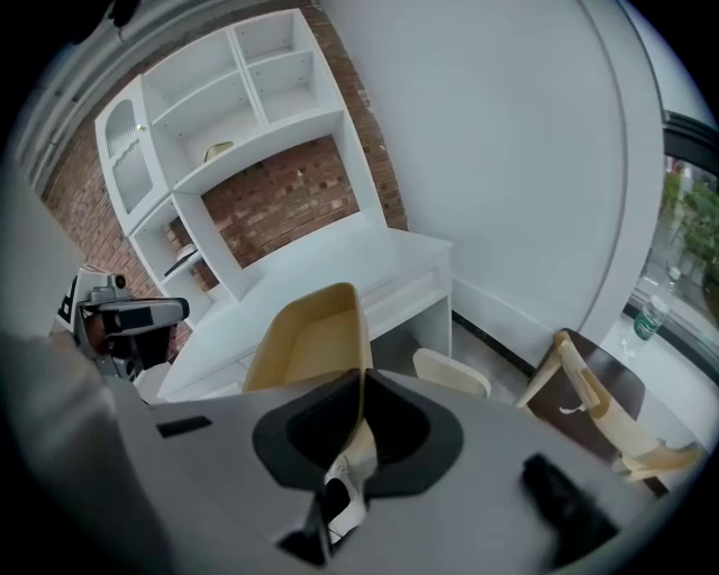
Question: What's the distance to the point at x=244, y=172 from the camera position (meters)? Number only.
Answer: 0.673

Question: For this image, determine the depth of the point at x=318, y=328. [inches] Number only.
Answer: 7.8

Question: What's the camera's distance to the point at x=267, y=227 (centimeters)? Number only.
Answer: 82.8

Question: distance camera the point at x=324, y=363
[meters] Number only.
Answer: 0.160

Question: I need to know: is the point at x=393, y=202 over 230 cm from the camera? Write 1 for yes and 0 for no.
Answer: 0

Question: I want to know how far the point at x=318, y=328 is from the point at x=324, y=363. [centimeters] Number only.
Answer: 4.8

